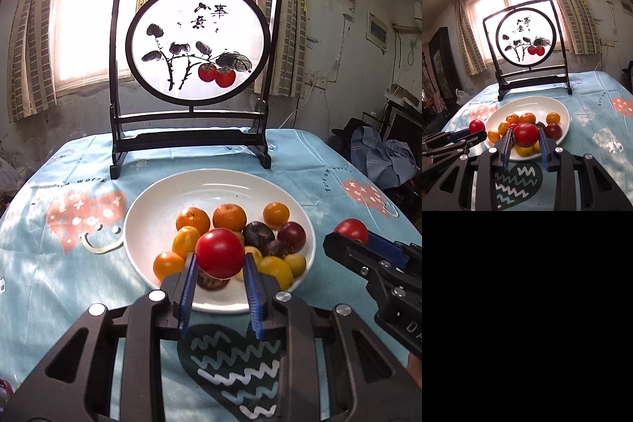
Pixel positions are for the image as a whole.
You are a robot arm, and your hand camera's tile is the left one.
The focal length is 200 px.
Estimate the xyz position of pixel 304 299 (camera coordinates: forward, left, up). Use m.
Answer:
(0.211, -0.114, -0.109)

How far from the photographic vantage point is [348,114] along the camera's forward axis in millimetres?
1063

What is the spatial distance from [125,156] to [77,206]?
0.201m

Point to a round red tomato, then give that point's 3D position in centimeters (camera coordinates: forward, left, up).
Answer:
(219, 253), at (10.7, -0.5, -2.3)

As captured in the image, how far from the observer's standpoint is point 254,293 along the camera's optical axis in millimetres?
84

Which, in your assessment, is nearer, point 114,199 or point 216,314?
point 216,314

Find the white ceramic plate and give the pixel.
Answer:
[153, 209]

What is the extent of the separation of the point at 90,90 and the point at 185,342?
44.85 inches

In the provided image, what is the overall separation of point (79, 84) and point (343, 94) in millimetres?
1608

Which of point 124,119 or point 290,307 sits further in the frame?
point 124,119

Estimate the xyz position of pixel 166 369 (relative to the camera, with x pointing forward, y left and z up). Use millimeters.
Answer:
(148, 45, -153)

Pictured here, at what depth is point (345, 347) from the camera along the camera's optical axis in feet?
0.144

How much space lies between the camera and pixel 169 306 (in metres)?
0.078

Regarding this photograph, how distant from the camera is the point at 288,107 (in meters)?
0.997

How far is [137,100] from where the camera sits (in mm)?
877

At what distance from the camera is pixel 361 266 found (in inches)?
3.56

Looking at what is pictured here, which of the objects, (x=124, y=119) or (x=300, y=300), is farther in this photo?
(x=124, y=119)

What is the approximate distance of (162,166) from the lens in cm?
41.6

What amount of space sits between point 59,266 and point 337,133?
1443 mm
